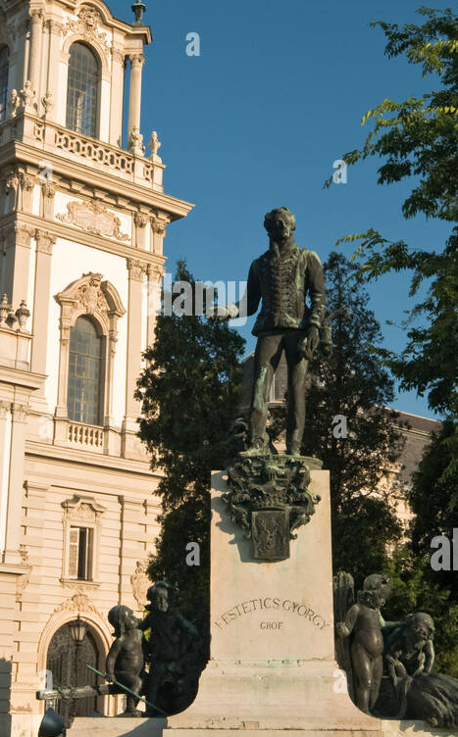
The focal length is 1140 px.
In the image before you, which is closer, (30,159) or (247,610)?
(247,610)

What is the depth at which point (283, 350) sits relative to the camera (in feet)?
37.6

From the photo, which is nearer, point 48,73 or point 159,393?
point 159,393

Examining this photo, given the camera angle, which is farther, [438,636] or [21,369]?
[21,369]

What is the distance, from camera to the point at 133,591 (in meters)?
42.9

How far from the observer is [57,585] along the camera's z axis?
133 ft

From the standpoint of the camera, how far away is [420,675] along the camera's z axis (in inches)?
410

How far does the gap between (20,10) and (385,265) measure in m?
34.1

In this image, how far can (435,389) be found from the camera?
59.2 ft

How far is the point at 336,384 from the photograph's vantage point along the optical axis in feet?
84.2

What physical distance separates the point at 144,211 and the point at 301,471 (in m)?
38.0

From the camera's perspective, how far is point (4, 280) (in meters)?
42.6

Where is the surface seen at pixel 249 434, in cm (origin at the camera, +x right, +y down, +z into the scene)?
(20, 64, 1108)

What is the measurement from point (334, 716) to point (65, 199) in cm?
3731

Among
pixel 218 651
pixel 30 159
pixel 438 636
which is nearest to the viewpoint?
pixel 218 651

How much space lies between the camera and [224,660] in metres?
10.1

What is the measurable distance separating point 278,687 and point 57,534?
3207 cm

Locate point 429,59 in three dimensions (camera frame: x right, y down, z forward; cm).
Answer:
(310, -480, 1776)

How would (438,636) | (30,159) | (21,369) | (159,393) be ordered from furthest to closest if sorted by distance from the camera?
1. (30,159)
2. (21,369)
3. (159,393)
4. (438,636)

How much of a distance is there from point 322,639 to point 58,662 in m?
32.5

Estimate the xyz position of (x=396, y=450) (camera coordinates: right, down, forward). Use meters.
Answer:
(4.01, 1.96, 27.55)

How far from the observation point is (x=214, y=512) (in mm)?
10490

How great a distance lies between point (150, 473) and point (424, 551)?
58.4 ft
